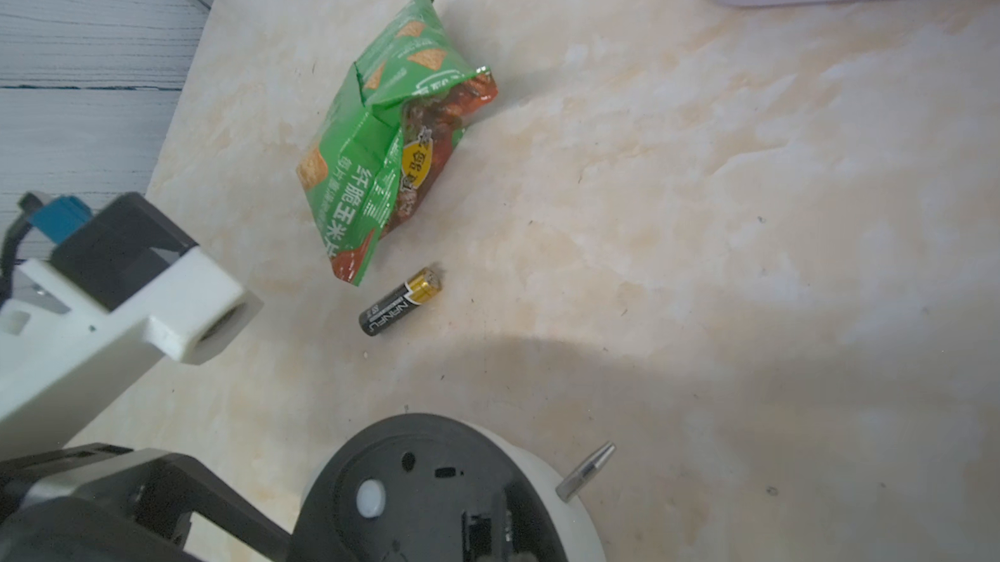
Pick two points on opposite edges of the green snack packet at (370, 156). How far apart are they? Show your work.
Actual size: about 10.4 cm
Edges: (319, 231), (450, 42)
Apparent size = sqrt((450 - 319)^2 + (231 - 42)^2) = 230 px
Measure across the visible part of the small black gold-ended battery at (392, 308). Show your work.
Actual size: about 5.2 cm
Edges: (363, 330), (441, 273)
Apparent size = sqrt((441 - 363)^2 + (330 - 273)^2) = 97 px
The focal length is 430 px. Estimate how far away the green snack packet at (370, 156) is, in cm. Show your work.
Distance from the camera = focal length * actual size / apparent size = 430 * 10.4 / 230 = 19.4 cm
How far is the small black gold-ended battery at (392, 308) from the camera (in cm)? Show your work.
Distance from the camera = focal length * actual size / apparent size = 430 * 5.2 / 97 = 23.1 cm
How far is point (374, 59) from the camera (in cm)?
21.9
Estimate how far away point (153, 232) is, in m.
0.131
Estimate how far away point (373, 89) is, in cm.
19.5
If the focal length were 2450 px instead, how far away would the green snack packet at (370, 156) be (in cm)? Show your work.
Distance from the camera = focal length * actual size / apparent size = 2450 * 10.4 / 230 = 110.8 cm
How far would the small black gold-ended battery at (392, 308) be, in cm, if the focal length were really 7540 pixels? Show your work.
Distance from the camera = focal length * actual size / apparent size = 7540 * 5.2 / 97 = 404.2 cm
